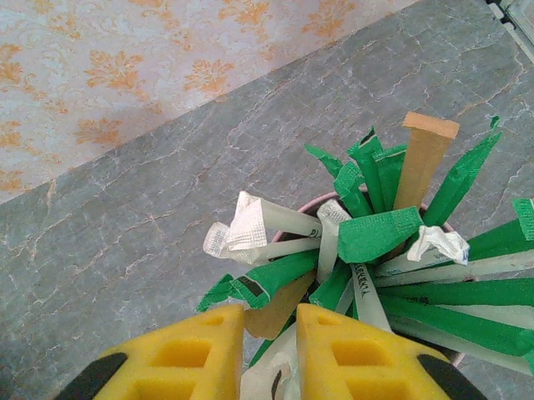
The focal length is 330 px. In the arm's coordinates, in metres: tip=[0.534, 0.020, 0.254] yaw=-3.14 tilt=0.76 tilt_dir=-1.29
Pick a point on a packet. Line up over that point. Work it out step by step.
Packet: at (269, 379)
Where the gripper would land: (333, 296)
Gap right in the picture ≈ -0.004 m
Gap up in the picture ≈ -0.018 m
Picture right, in the arm's axes = (cos(yaw), sin(yaw)) = (cos(-3.14), sin(-3.14)) = (-1.000, -0.002)
Picture up, in the arm's axes = (-sin(yaw), cos(yaw)) = (0.002, -1.000)
Move = gap right * picture right + gap up * picture up = -0.004 * (-1.000, -0.002) + (-0.018) * (0.002, -1.000) = (0.004, 0.018) m
Goal = tip + move = (0.534, 0.020) + (0.004, 0.018) = (0.538, 0.038) m
Distance to move = sqrt(0.004^2 + 0.018^2) = 0.018 m
Lined up before moving (within 0.02 m)? 0.018 < 0.02, so yes
